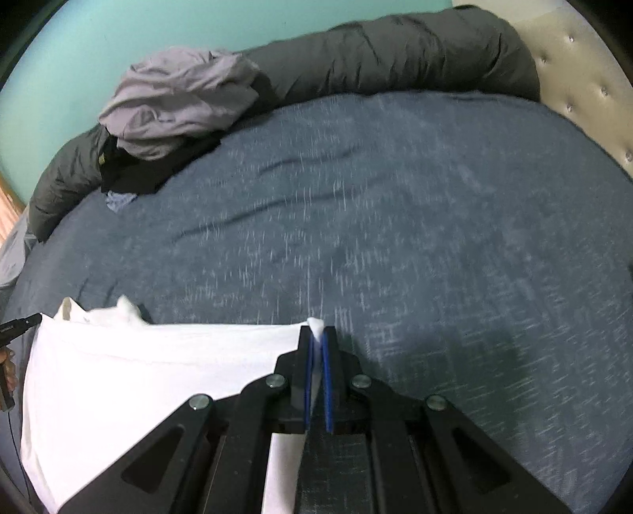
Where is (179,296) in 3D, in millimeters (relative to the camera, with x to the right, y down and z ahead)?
(-113, 21, 176)

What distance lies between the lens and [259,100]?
1.314 feet

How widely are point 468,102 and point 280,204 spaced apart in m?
0.424

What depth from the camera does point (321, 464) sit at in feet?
0.304

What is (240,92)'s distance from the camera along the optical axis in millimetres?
352

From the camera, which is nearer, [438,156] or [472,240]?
[472,240]

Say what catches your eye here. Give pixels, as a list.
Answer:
- teal wall (99, 35)
- cream tufted headboard (585, 79)
- rolled dark grey duvet (395, 55)

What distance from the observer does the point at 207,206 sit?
9.86 inches

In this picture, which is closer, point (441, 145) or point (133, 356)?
point (133, 356)

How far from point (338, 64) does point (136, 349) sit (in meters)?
0.556

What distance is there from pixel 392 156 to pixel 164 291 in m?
0.263

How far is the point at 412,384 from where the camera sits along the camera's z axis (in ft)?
0.346

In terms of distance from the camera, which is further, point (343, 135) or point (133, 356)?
point (343, 135)

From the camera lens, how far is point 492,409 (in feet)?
0.279

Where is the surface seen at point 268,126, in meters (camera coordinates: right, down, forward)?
(-0.090, -0.262, 0.379)

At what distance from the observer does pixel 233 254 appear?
189mm

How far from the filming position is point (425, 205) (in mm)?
177

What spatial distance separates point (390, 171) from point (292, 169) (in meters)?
0.108
